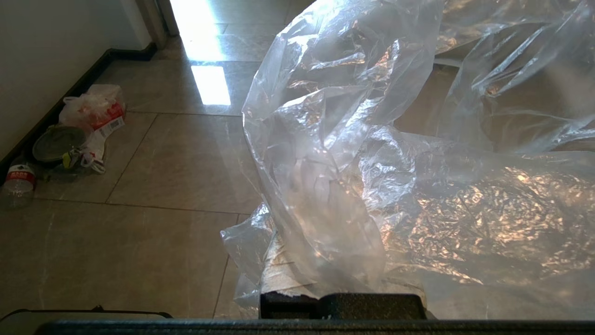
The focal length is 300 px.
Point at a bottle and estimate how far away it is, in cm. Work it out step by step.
Pixel: (19, 183)
Edges: (14, 207), (24, 157)
Size in the image = sqrt((24 - 14)**2 + (207 - 157)**2) = 51 px
Actual size ~ 16.0 cm
Depth = focal length * actual size / size in the image = 300 * 16.0 / 51 = 94.1 cm
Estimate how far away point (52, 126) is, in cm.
98.6
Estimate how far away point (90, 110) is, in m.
1.009
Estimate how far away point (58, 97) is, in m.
1.114
